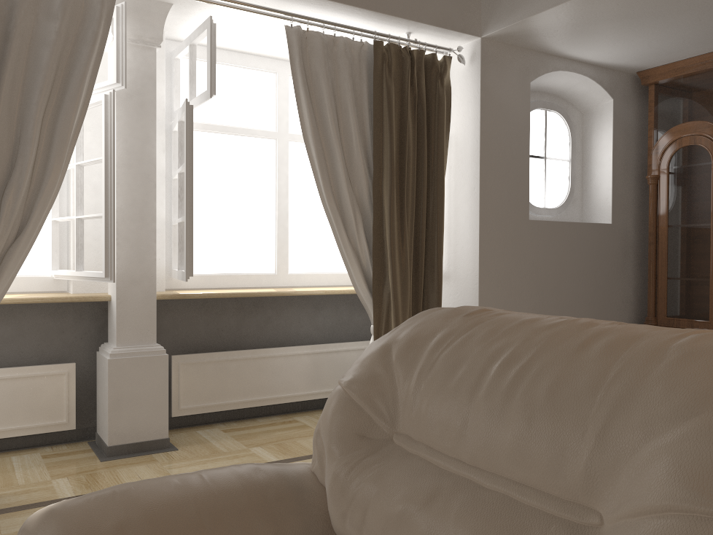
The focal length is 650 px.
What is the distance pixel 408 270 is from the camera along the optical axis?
3.62 meters

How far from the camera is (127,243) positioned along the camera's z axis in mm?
3279

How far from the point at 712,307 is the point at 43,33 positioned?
13.2 ft

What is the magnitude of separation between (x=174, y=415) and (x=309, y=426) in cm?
78

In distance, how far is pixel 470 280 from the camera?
389 centimetres

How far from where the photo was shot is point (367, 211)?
3.63m

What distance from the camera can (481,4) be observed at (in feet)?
12.5

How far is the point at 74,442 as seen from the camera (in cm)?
347

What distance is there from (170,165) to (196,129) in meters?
0.28

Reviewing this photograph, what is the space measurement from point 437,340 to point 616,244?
364cm

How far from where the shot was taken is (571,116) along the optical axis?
180 inches

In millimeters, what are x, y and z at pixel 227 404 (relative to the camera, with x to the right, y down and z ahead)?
(-770, 813, 3840)

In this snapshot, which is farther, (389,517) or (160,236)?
(160,236)

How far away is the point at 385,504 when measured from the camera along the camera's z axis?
108cm

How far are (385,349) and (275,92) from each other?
3.23 m

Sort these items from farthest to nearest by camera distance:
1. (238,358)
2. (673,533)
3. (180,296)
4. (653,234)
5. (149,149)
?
1. (653,234)
2. (238,358)
3. (180,296)
4. (149,149)
5. (673,533)

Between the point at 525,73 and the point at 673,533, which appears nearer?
the point at 673,533

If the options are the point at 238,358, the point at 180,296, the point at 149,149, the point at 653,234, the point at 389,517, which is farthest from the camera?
the point at 653,234

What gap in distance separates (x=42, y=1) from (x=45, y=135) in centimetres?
56

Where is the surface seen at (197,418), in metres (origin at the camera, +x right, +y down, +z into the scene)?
(-0.95, 0.90, 3.85)

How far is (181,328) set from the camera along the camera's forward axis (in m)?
3.80

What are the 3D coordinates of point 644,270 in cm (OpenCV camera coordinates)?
(207, 2, 466)

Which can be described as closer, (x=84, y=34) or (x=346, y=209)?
(x=84, y=34)
